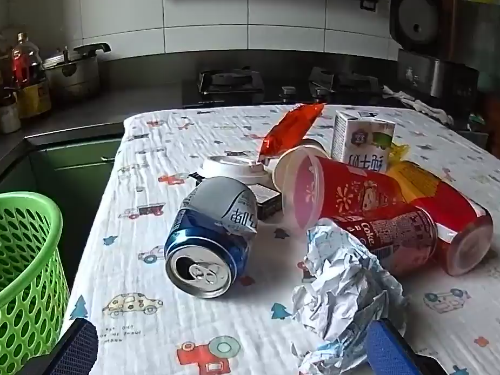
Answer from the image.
- Find the crumpled foil wrapper. Give the pixel, then the depth in centimetres.
- (342, 300), 19 centimetres
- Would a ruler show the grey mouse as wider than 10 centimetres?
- I don't see a grey mouse.
- Give the pixel coordinates of the blue can.
- (211, 238)
